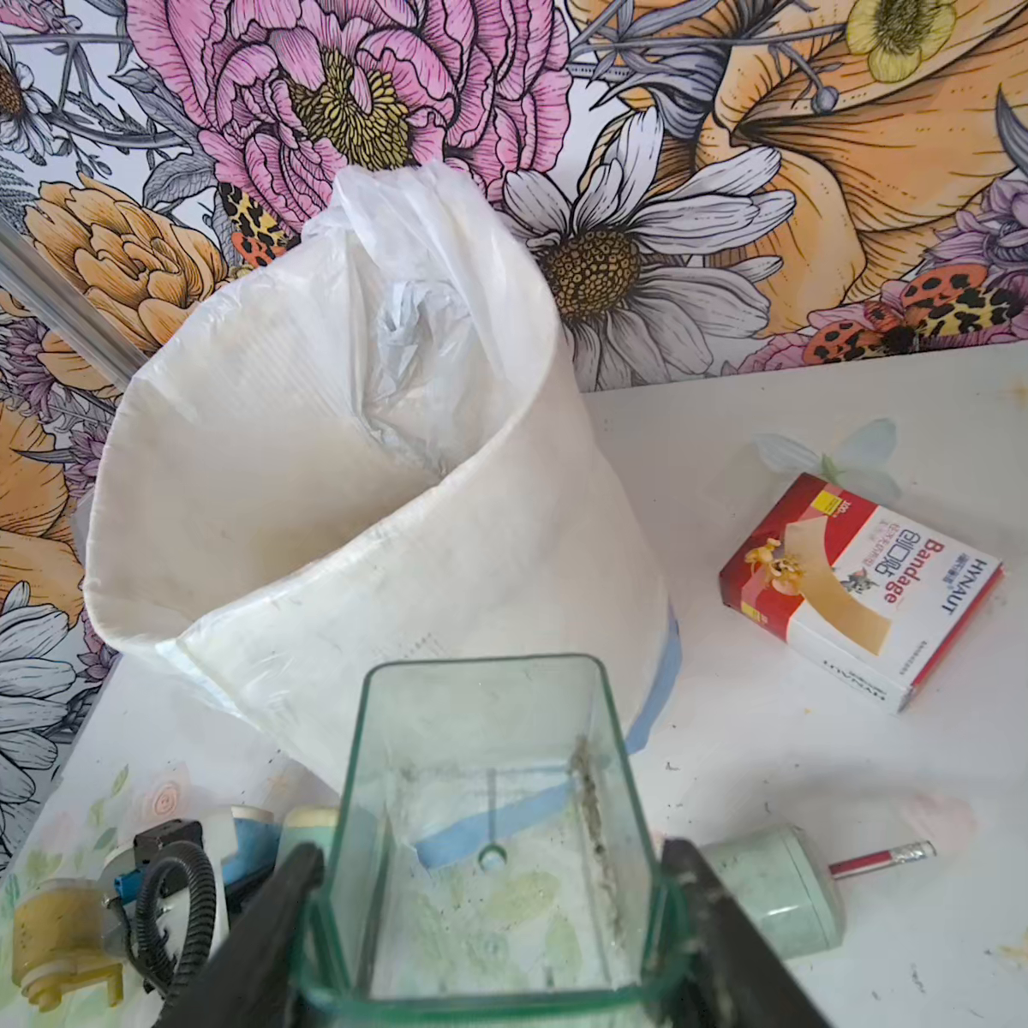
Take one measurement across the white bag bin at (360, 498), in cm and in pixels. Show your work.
Physical size ~ 22.5 cm
Edge pixels: (90, 616), (587, 421)
Apparent size = sqrt((587 - 90)**2 + (616 - 421)**2) = 534 px
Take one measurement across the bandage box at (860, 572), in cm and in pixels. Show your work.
Physical size ~ 11.0 cm
Edge pixels: (806, 656), (899, 514)
Apparent size = sqrt((899 - 806)**2 + (656 - 514)**2) = 170 px
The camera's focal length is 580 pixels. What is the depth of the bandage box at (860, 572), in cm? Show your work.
Distance = focal length * physical size / apparent size = 580 * 11.0 / 170 = 37.5 cm
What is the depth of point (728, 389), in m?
0.557
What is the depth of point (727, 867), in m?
0.299
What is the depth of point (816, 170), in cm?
42.0
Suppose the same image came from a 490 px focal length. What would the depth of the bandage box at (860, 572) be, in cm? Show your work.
Distance = focal length * physical size / apparent size = 490 * 11.0 / 170 = 31.7 cm
